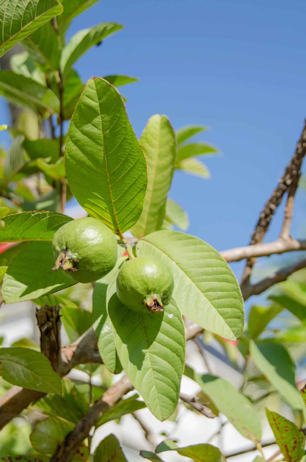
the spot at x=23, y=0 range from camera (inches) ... 18.4
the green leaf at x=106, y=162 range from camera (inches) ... 17.3
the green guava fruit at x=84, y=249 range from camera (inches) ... 16.4
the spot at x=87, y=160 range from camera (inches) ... 17.4
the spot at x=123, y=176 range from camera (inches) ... 17.6
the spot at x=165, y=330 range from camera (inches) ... 17.7
